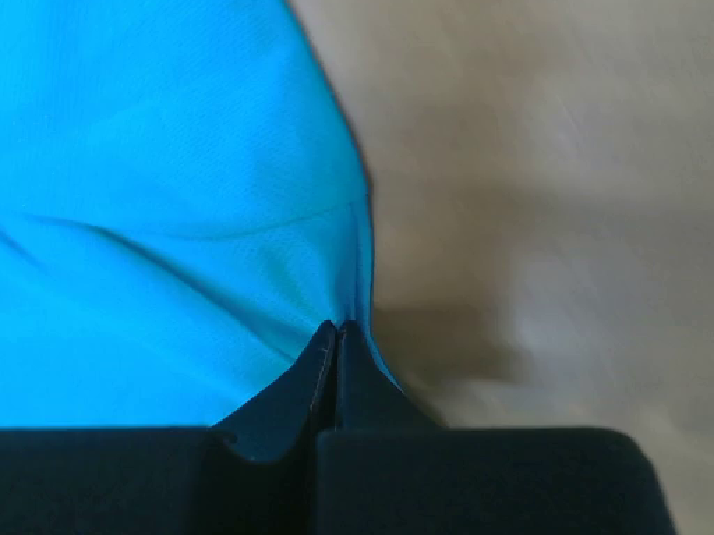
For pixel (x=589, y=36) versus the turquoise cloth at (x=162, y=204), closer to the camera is pixel (x=589, y=36).
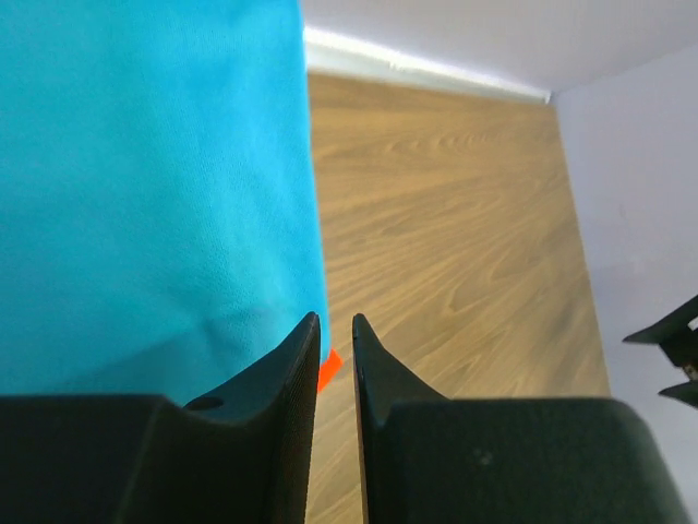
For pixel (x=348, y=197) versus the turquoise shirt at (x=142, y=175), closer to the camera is the turquoise shirt at (x=142, y=175).
